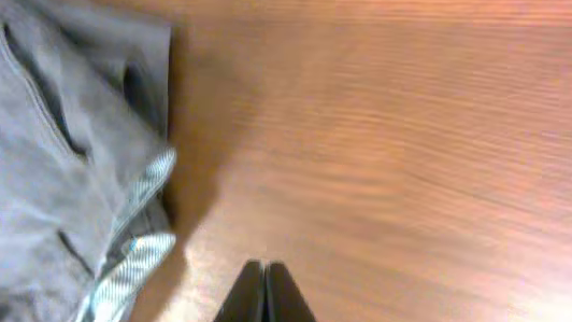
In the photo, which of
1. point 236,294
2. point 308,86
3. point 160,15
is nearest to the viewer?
point 236,294

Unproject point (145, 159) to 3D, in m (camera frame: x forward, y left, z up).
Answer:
(0.195, 0.080, 0.001)

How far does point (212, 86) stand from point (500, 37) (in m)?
0.164

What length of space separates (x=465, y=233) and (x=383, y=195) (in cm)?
4.5

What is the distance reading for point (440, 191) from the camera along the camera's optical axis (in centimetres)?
19.2

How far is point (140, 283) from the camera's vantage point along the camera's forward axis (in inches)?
9.31

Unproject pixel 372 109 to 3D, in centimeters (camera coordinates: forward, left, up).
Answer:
(19.9, -4.8, 2.9)

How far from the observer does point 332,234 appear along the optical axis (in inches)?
8.36

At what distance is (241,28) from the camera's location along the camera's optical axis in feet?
0.719

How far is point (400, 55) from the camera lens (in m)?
0.191

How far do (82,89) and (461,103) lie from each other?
8.85 inches

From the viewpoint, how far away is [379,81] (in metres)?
0.196

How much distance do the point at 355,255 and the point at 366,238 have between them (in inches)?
0.49

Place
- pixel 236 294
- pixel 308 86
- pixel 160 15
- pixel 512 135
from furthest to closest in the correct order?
pixel 160 15, pixel 308 86, pixel 512 135, pixel 236 294

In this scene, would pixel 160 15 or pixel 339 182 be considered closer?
pixel 339 182

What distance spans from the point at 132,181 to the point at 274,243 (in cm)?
9.5

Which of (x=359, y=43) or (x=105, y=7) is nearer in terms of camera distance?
(x=359, y=43)

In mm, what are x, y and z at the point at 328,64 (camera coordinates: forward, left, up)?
(204, -25, 57)

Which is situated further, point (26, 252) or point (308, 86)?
point (26, 252)

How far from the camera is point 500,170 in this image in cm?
18.2

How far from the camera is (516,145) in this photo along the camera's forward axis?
0.586 ft

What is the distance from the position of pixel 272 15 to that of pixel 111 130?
0.121 metres

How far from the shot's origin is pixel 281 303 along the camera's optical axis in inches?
2.70
